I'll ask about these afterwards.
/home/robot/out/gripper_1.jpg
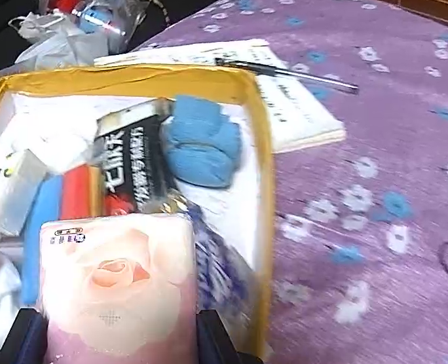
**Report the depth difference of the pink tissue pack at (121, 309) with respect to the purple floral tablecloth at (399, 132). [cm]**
Approximately -22.6 cm.

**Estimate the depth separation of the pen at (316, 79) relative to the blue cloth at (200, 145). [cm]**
Approximately 12.5 cm.

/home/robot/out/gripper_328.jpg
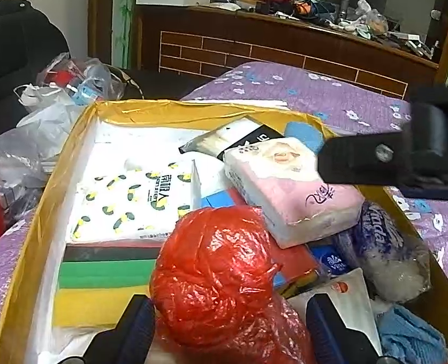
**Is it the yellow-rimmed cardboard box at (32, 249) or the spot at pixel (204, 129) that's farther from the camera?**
The spot at pixel (204, 129).

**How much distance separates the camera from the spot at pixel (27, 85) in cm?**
Approximately 91.0 cm.

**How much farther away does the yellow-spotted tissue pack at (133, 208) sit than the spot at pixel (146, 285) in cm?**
Approximately 2.9 cm.

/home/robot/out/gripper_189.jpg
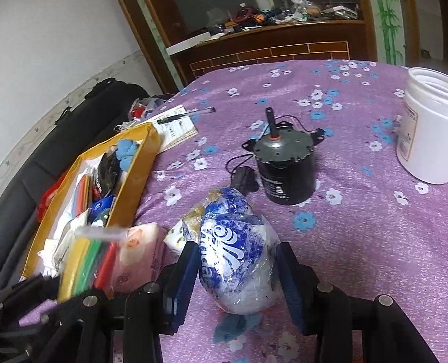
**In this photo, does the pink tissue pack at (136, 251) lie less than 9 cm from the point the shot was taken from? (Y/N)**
N.

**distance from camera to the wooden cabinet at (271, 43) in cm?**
Approximately 91.2 cm.

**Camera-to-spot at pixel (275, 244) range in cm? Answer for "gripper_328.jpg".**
Approximately 17.1 cm.

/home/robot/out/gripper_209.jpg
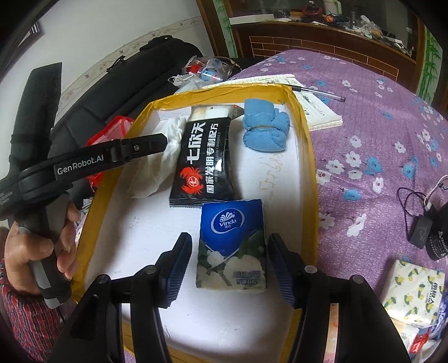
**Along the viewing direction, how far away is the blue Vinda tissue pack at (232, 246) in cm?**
Approximately 12.3 cm.

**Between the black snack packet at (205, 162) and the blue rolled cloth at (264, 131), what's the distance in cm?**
Approximately 7.0 cm.

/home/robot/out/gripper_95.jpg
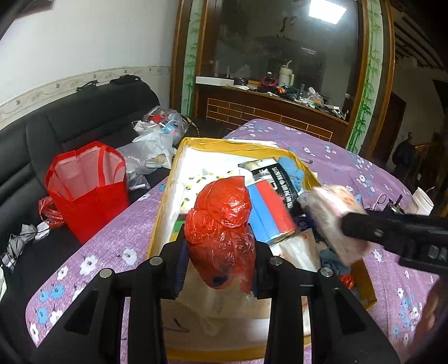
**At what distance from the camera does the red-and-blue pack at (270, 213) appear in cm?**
Approximately 18.9 cm.

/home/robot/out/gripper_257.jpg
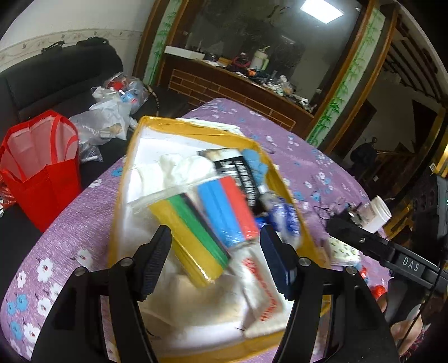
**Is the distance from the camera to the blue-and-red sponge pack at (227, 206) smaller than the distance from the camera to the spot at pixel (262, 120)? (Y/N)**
Y.

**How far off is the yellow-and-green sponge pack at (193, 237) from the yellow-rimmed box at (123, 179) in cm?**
Approximately 9.1 cm.

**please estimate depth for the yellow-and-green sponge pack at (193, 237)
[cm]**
Approximately 13.9 cm.

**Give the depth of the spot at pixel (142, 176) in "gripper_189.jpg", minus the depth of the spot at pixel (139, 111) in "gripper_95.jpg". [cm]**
-74.0 cm.

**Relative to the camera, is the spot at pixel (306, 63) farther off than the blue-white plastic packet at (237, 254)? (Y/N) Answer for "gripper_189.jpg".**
Y.

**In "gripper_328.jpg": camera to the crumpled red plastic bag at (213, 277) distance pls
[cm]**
Approximately 10.0 cm.

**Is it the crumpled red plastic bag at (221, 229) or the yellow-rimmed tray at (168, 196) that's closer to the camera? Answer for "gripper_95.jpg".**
The crumpled red plastic bag.

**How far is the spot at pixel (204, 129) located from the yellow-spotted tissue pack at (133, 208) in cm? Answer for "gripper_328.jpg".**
Approximately 15.8 cm.

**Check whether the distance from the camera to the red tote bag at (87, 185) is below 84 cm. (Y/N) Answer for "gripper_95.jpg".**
Y.

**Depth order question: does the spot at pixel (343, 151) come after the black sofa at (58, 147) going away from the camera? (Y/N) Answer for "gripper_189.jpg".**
N.

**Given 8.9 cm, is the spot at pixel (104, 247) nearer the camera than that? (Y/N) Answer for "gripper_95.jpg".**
N.

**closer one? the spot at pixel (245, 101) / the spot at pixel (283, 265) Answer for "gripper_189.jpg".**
The spot at pixel (283, 265).

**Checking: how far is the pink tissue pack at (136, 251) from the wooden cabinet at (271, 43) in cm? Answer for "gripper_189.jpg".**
Approximately 110.9 cm.

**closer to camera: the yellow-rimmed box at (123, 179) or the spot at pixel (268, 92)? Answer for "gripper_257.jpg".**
The yellow-rimmed box at (123, 179).

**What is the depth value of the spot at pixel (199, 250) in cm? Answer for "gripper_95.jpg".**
Approximately 8.9 cm.

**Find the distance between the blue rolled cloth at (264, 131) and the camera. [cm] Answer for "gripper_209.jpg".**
Approximately 16.6 cm.

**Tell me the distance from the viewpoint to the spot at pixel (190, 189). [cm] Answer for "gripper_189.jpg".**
Approximately 27.0 cm.

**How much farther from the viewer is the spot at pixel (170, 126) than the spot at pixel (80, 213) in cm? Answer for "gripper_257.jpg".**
Approximately 12.4 cm.

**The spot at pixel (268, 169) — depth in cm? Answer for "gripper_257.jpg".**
Approximately 30.0 cm.

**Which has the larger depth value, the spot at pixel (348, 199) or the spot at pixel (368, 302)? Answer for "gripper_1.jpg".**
The spot at pixel (348, 199).

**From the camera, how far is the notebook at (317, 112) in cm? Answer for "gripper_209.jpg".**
Approximately 21.3 cm.

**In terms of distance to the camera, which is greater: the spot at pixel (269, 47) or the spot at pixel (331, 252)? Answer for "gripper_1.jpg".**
The spot at pixel (269, 47).

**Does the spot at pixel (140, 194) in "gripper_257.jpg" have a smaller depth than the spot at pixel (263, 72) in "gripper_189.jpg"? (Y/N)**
Y.

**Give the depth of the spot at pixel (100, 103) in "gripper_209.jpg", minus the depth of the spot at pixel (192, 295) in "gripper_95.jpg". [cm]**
54.5 cm.

